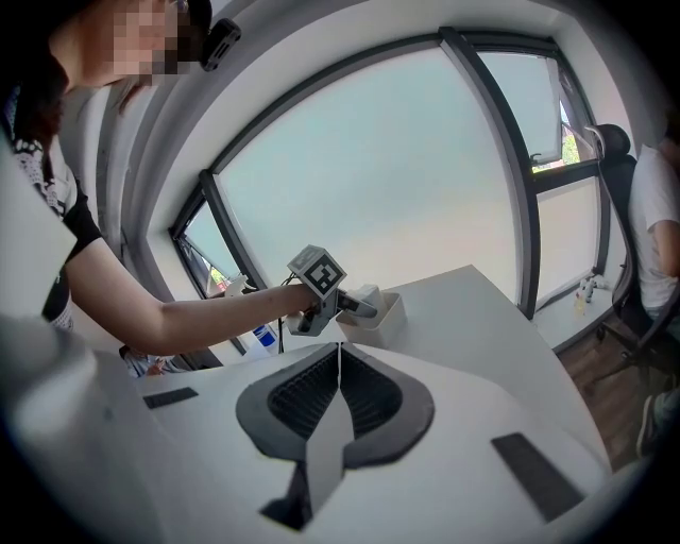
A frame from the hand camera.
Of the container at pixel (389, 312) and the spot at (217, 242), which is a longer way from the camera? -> the spot at (217, 242)
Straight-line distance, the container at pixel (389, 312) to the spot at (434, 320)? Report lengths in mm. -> approx. 110 mm
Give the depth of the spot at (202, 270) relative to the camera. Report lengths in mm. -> approx. 1353 mm
